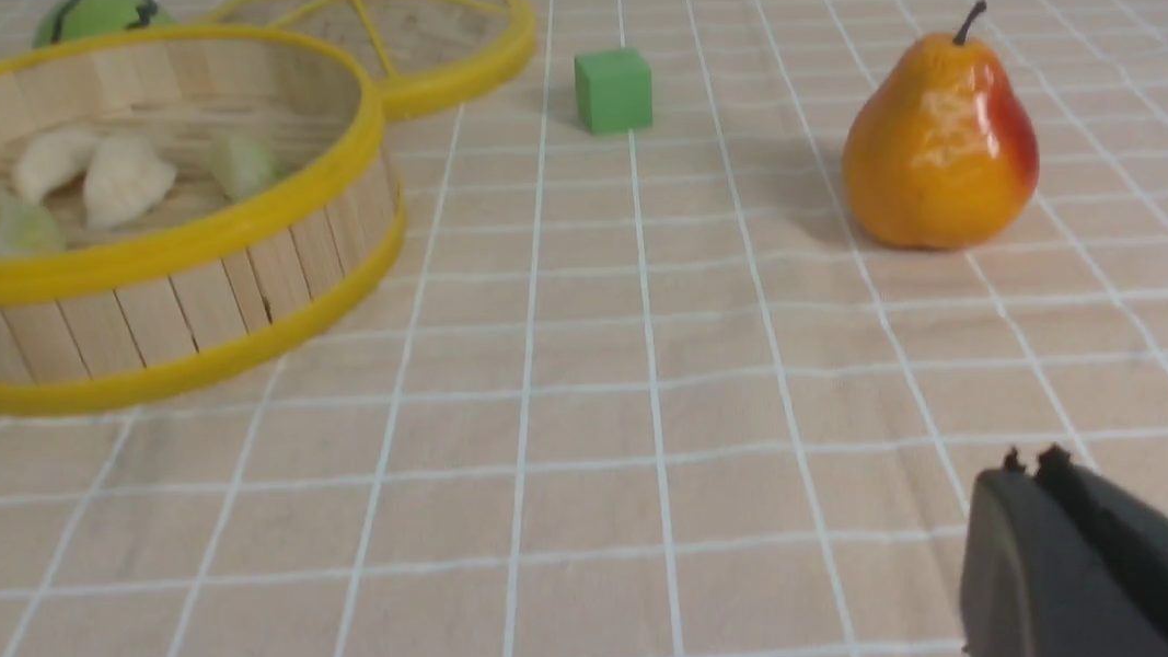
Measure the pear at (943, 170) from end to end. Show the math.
Actual size ~ 8.4 cm
Endpoints: (901, 58), (971, 246)
Size in pixels = sqrt((971 - 901)**2 + (246 - 58)**2) = 201 px
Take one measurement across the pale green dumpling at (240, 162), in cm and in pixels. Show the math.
Actual size ~ 2.6 cm
Endpoints: (216, 178), (269, 146)
Size in pixels = sqrt((269 - 216)**2 + (178 - 146)**2) = 62 px
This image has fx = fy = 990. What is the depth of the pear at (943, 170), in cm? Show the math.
Depth = focal length * actual size / size in pixels = 990 * 8.4 / 201 = 41.4 cm
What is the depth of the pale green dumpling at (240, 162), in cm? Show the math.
Depth = focal length * actual size / size in pixels = 990 * 2.6 / 62 = 41.5 cm
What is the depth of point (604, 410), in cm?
36.2
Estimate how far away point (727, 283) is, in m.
0.422
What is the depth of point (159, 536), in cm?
32.7
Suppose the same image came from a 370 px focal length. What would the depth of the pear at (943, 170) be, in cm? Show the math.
Depth = focal length * actual size / size in pixels = 370 * 8.4 / 201 = 15.5 cm
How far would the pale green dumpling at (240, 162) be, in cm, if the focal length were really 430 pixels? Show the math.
Depth = focal length * actual size / size in pixels = 430 * 2.6 / 62 = 18.0 cm
